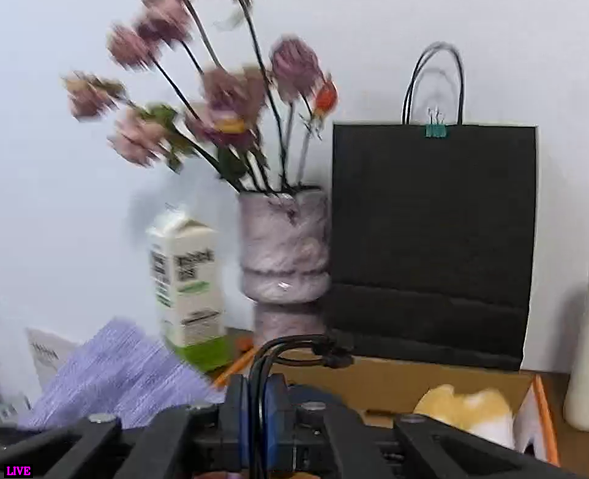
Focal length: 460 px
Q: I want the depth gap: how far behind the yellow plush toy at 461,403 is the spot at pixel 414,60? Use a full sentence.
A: The distance from the camera to the spot at pixel 414,60 exceeds that to the yellow plush toy at 461,403 by 160 millimetres.
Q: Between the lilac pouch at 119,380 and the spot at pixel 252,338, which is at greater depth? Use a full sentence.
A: Ranking the lilac pouch at 119,380 and the spot at pixel 252,338 by depth, the farther comes out as the spot at pixel 252,338.
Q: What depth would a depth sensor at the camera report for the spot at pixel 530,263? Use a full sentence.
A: Along the camera's viewing axis, the spot at pixel 530,263 is 457 millimetres out.
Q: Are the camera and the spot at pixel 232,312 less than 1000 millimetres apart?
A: Yes.
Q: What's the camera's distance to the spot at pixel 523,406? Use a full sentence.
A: In this image, the depth of the spot at pixel 523,406 is roughly 417 millimetres.
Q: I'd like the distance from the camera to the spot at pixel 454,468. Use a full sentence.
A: The range from the camera to the spot at pixel 454,468 is 67 millimetres.
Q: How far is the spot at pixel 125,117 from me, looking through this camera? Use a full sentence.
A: The distance between the lens and the spot at pixel 125,117 is 528 millimetres.
